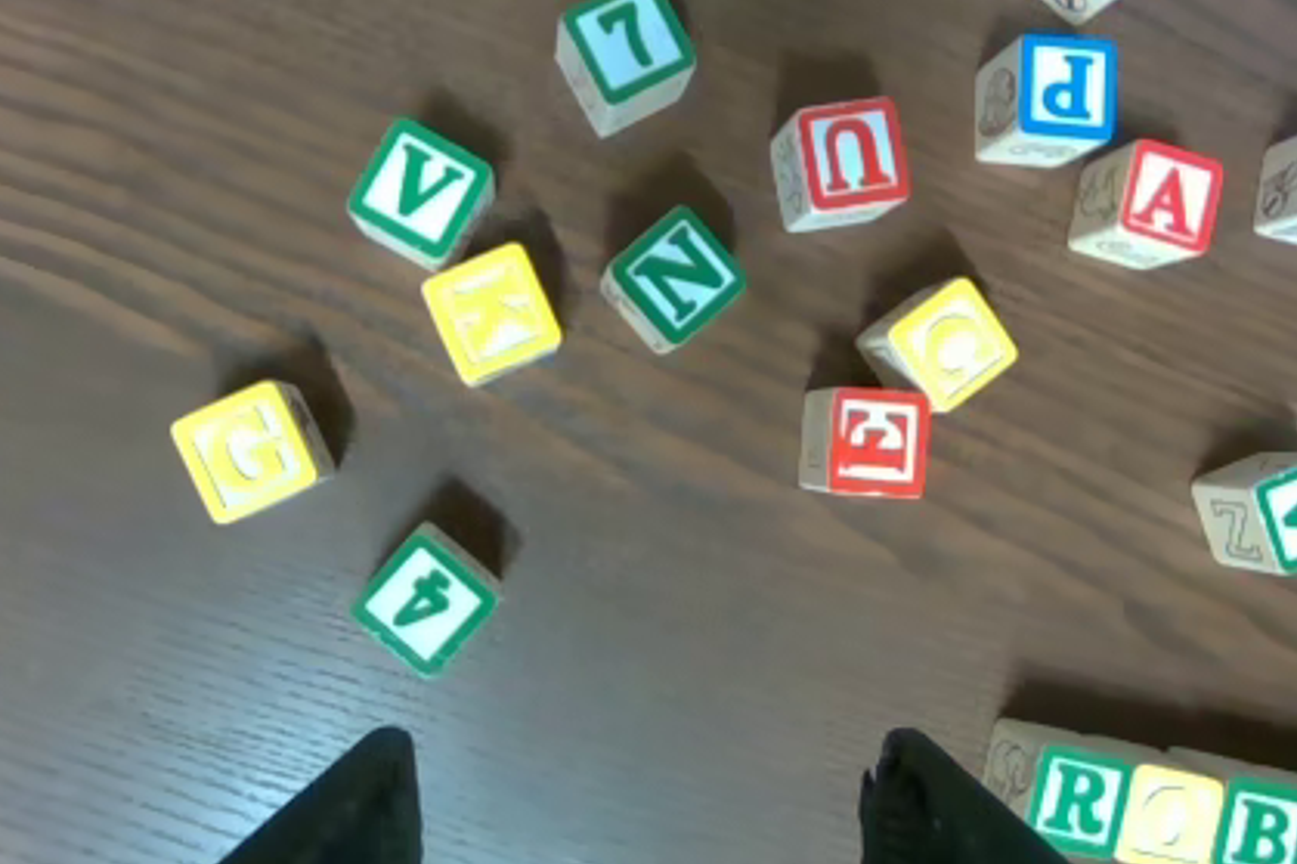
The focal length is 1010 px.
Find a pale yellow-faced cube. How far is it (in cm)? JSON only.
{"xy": [933, 348], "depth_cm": 29.0}
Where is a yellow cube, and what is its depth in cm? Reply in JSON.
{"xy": [246, 441], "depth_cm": 26.7}
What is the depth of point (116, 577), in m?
0.292
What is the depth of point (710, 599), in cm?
31.2
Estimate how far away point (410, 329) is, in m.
0.302
